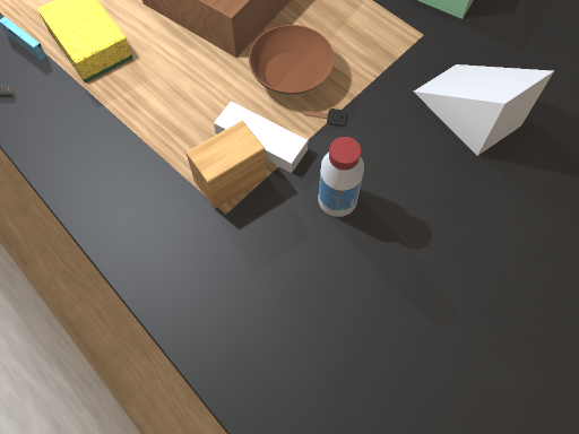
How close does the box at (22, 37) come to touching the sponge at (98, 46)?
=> ~1.9 cm.
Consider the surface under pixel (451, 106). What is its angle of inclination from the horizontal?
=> ~90°.
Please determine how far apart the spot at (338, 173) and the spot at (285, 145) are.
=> ~10.9 cm.
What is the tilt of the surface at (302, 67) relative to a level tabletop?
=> ~0°.
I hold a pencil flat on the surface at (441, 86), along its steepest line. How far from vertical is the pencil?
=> ~48°.
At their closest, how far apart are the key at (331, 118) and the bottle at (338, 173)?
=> ~7.5 cm.
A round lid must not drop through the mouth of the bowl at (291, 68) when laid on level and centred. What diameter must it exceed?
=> ~9.8 cm.
